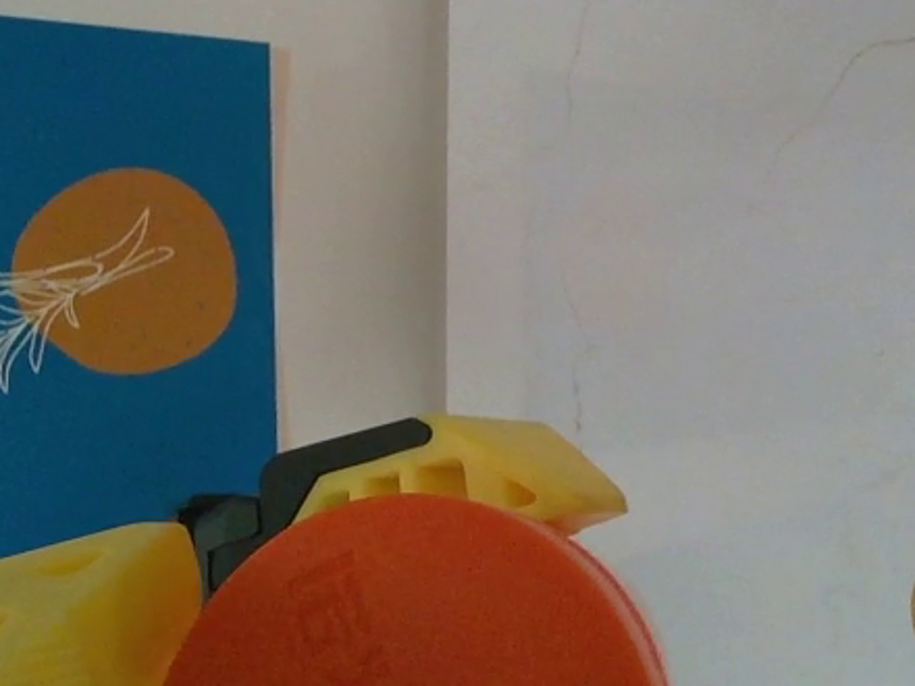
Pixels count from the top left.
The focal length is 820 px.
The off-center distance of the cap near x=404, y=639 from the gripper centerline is 15 mm left.
